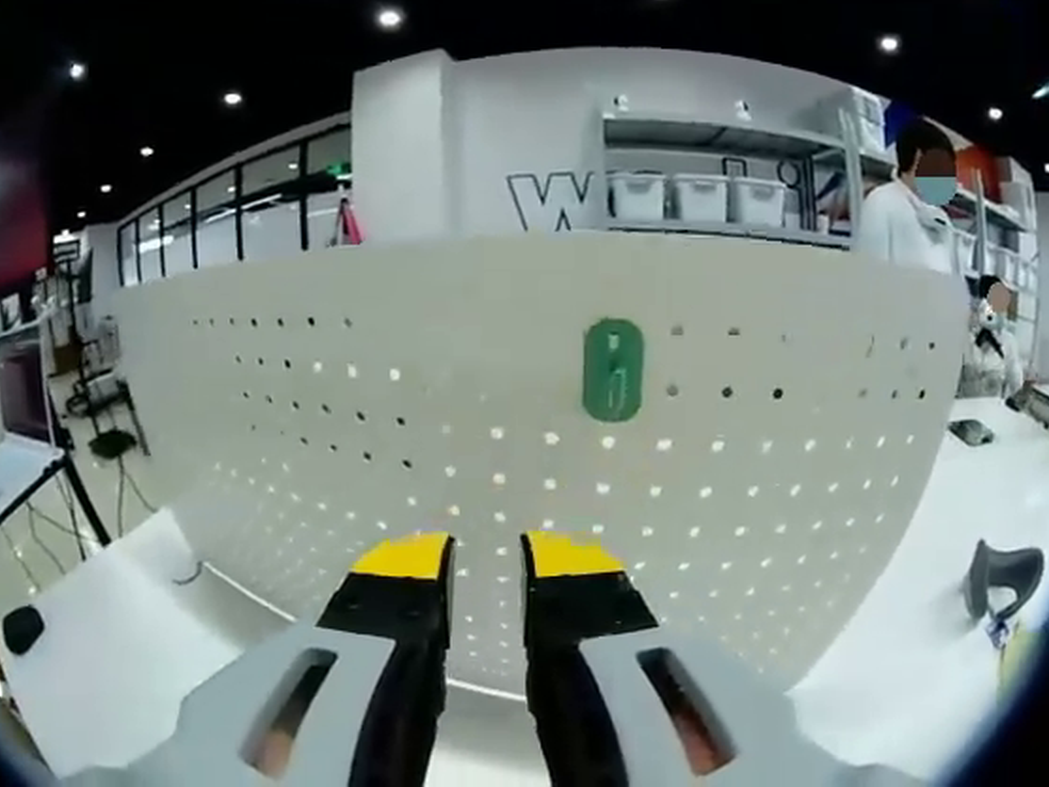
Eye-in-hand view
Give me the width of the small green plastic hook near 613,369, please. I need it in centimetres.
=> 2.6
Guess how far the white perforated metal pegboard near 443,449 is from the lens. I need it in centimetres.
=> 19.8
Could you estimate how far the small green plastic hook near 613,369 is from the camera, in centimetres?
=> 16.1
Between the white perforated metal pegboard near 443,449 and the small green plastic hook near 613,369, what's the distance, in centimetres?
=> 9.3
